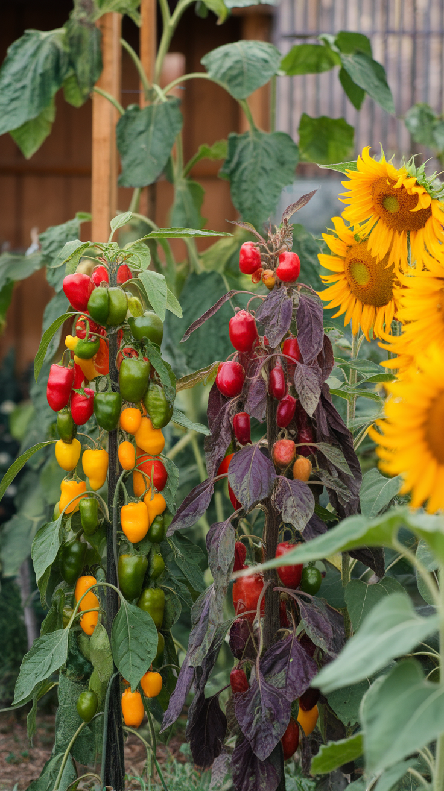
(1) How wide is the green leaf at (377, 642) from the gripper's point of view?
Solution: ~0.10 m
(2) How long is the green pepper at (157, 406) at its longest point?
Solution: ~0.06 m
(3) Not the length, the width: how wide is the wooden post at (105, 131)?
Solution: ~0.04 m
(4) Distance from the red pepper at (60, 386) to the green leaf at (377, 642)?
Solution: ~0.56 m
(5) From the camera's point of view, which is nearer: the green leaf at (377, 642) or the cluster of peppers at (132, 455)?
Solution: the green leaf
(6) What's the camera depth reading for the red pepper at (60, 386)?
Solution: ~1.29 m
